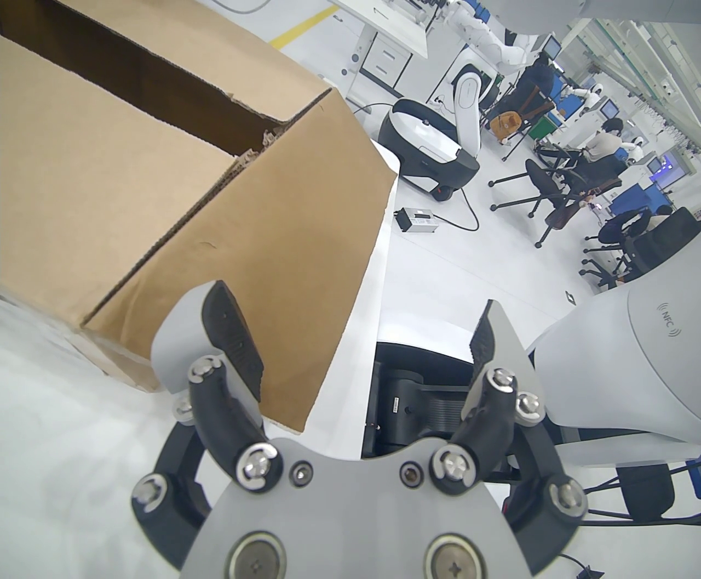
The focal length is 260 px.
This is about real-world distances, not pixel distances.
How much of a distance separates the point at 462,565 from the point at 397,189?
75.53 inches

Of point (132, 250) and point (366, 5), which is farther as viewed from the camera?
point (366, 5)

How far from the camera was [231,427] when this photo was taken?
0.217 feet

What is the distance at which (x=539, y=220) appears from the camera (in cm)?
292.6

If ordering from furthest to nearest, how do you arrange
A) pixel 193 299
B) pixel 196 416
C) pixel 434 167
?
pixel 434 167 → pixel 193 299 → pixel 196 416

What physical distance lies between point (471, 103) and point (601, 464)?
1842mm

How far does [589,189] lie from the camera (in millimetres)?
2233

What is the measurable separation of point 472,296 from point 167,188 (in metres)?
1.778

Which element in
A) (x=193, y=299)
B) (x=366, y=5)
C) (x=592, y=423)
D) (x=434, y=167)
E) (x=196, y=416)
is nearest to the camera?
(x=196, y=416)

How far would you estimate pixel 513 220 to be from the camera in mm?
2566

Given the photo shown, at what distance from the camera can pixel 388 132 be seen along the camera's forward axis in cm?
169.0

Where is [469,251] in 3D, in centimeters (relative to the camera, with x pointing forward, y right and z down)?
(191.4, 81.8, -27.8)

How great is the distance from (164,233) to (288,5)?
379.9cm

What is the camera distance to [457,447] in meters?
0.060

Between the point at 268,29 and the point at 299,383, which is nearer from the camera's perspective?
the point at 299,383

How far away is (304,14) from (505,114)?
2574 mm

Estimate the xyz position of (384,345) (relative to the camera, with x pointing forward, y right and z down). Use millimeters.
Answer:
(758, 77, 161)

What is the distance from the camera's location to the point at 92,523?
0.521 feet

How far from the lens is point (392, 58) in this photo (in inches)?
93.77

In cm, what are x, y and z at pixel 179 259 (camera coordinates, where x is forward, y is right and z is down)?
(12.0, -8.3, -1.4)

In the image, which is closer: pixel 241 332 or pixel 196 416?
pixel 196 416

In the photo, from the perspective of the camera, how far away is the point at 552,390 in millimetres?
407

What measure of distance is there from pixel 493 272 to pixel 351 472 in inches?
84.68
